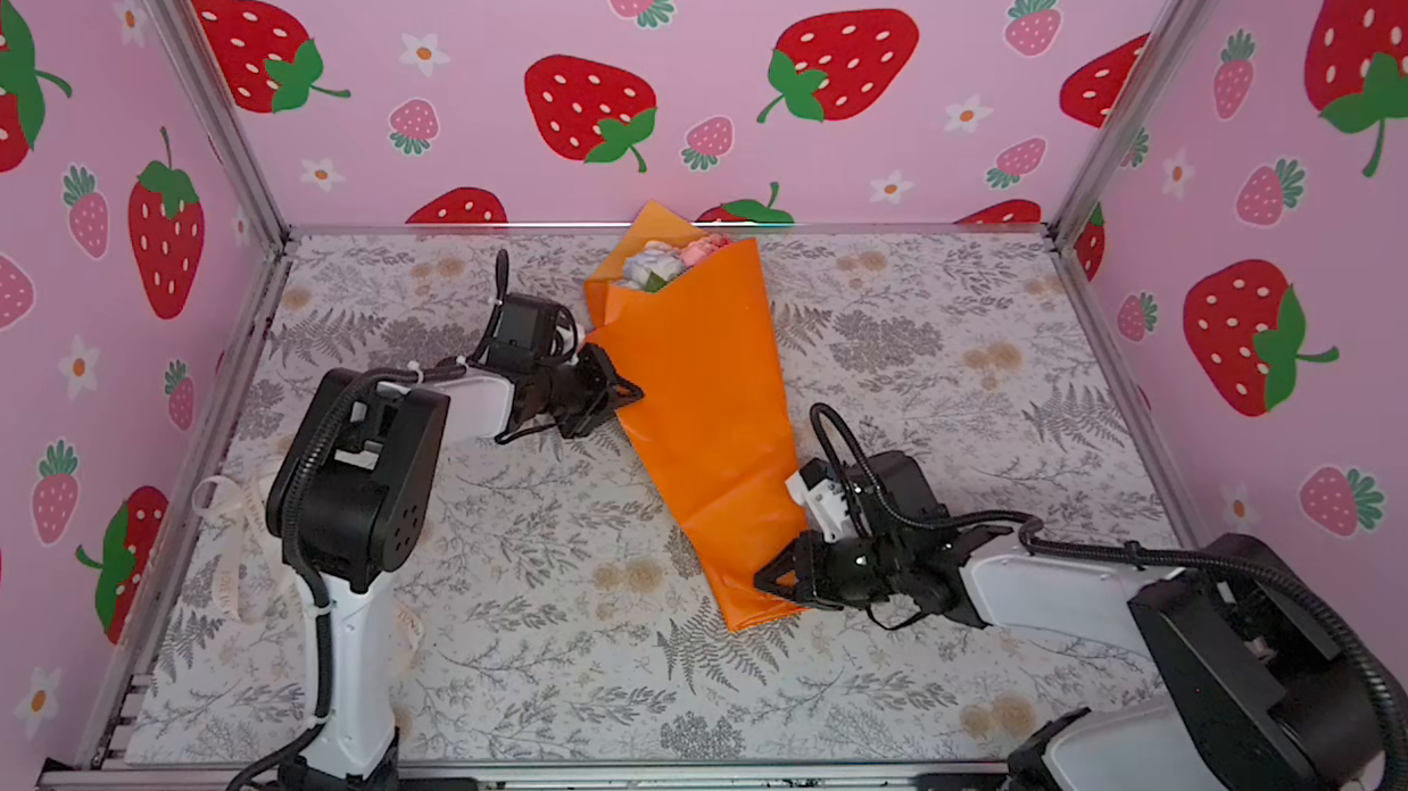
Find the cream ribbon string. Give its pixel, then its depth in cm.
(239, 591), 86.3 cm
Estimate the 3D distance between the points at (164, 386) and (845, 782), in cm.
86.8
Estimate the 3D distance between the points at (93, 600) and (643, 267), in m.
0.720
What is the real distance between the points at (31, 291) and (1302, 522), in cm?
124.7
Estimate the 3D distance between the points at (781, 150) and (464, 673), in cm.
78.3
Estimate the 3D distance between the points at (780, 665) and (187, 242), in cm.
86.7
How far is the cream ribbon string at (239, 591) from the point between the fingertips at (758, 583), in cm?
54.3
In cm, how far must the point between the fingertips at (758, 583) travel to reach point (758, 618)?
3.5
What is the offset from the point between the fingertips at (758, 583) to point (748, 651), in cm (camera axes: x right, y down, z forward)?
-1.4, 6.0, -3.0
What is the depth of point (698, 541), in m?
0.911
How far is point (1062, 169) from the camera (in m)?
1.210
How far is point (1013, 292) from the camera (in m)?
1.168
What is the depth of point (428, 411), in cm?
57.9
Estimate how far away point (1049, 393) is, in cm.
106.3
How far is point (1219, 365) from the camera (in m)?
0.954
